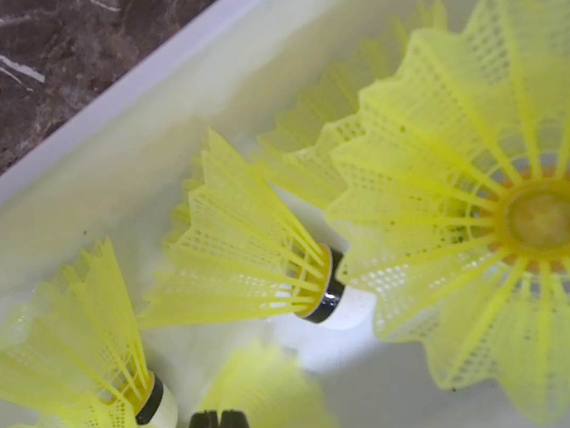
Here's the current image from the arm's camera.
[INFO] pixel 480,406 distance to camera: 6.0 inches
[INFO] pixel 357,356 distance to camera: 6.0 inches
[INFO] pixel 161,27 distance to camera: 5.5 inches
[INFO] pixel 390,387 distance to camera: 6.0 inches
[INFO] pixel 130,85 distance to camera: 3.1 inches
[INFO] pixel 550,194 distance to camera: 4.0 inches
